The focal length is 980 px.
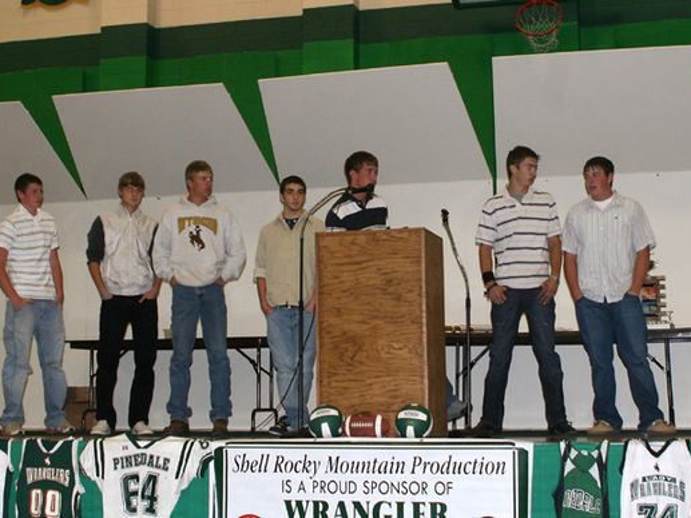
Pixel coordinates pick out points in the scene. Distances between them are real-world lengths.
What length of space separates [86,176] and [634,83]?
474 cm

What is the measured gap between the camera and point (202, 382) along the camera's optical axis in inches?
334

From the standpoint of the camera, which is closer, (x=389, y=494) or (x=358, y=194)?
(x=389, y=494)

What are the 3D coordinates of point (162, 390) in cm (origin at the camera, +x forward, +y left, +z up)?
(859, 161, -116)

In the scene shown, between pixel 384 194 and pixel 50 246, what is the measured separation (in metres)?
3.01

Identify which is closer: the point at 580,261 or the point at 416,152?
the point at 580,261

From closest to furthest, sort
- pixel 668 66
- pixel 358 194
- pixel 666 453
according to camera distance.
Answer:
pixel 666 453
pixel 358 194
pixel 668 66

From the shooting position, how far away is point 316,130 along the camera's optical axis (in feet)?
26.4

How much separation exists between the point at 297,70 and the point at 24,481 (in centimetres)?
489

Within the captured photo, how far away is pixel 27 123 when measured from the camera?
8.56 meters

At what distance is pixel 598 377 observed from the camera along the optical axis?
5788mm

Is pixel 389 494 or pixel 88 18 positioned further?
pixel 88 18

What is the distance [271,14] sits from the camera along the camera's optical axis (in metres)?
8.94

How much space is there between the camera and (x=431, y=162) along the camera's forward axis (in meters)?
8.06

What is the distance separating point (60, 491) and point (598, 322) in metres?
3.16

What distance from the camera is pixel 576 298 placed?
19.3 ft

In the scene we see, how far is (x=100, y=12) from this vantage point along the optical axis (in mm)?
9324

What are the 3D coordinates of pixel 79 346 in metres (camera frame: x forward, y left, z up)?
(7.91, 2.16, -0.71)

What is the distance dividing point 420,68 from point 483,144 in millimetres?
912

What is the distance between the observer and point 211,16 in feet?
30.0

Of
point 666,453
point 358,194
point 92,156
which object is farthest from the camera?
point 92,156

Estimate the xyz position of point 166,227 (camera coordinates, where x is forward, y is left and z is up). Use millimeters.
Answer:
(6412, 1176, 206)

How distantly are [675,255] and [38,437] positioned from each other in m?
5.07
